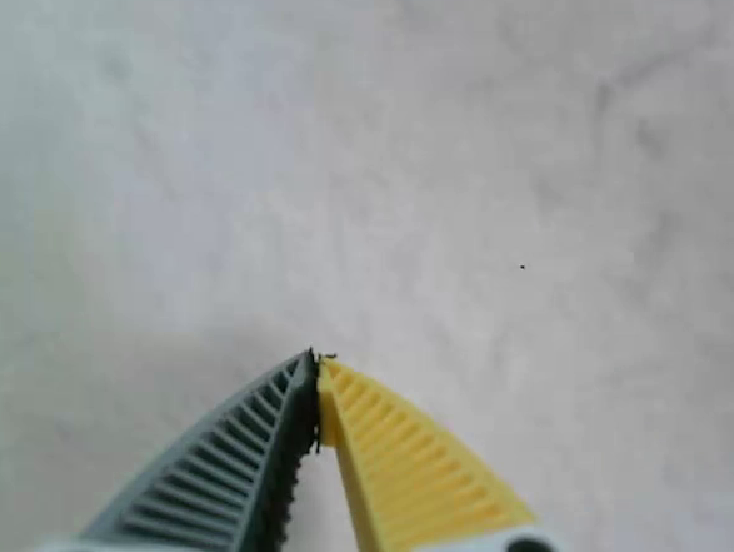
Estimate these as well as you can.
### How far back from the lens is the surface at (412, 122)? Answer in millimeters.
153 millimetres

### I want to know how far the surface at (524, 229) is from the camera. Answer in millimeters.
146 millimetres

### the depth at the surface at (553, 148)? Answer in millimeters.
150 millimetres

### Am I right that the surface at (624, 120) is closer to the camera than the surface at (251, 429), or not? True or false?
false

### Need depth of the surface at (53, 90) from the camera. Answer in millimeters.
161 millimetres

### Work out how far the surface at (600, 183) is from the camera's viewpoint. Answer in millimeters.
148 millimetres

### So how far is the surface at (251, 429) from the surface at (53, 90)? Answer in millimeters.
121 millimetres

